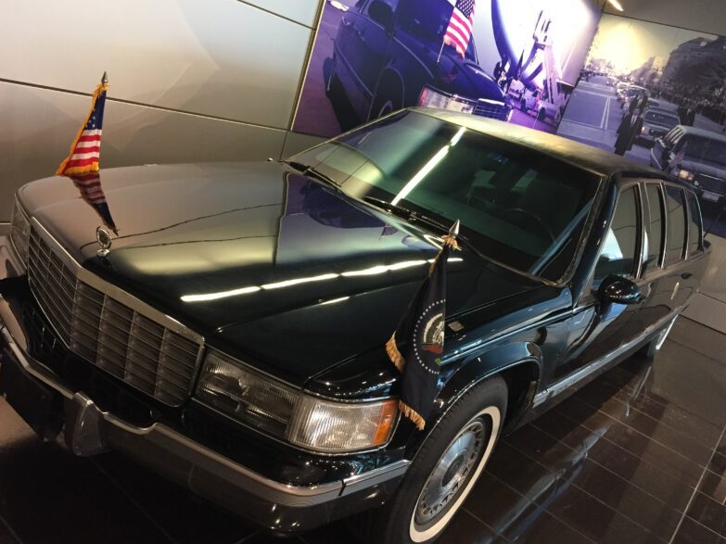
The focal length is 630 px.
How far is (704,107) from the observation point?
361 inches

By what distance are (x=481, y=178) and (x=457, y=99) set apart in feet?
16.8

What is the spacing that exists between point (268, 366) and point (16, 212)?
4.53 ft

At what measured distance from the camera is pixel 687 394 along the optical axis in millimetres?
5345

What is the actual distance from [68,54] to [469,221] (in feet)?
8.93

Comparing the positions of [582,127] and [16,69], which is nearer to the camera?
[16,69]

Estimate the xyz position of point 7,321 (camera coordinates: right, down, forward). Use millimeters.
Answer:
(-1170, 162, 2092)

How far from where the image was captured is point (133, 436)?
1.74 metres

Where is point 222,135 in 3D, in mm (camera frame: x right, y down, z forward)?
(-1135, -1098, 5115)

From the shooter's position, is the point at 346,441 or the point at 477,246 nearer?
the point at 346,441

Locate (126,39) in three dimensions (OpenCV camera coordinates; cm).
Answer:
(-153, -151, 412)

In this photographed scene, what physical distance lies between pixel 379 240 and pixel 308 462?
100cm

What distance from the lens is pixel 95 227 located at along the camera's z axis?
2.05 m

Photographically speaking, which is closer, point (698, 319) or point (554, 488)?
point (554, 488)

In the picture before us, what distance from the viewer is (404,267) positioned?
2287 millimetres

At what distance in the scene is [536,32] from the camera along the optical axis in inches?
352

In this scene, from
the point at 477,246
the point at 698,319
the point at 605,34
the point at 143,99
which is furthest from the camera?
the point at 605,34

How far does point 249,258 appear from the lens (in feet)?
6.67

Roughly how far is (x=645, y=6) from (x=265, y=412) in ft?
33.4

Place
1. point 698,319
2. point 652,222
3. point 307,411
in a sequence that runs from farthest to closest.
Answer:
point 698,319, point 652,222, point 307,411

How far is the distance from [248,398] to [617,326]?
2353mm

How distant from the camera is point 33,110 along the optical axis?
381 cm

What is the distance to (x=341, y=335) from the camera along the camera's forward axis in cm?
179
